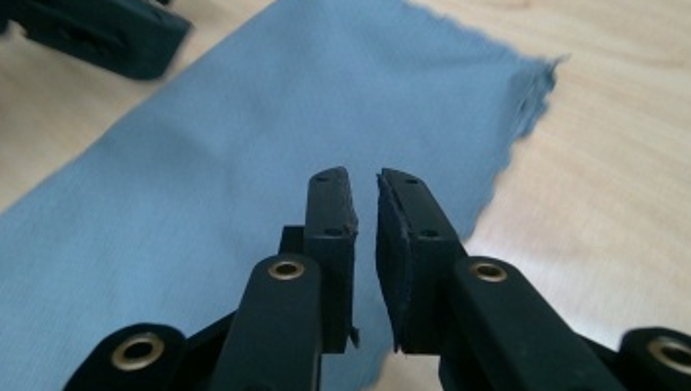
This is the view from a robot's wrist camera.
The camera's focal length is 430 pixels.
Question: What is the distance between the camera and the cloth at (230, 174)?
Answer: 15.1 cm

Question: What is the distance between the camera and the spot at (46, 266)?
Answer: 13.6 cm

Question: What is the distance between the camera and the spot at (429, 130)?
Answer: 16.2 cm

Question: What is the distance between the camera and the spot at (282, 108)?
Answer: 16.7 cm

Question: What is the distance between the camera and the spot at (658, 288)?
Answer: 13.3 cm

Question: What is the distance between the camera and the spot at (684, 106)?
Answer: 16.6 cm

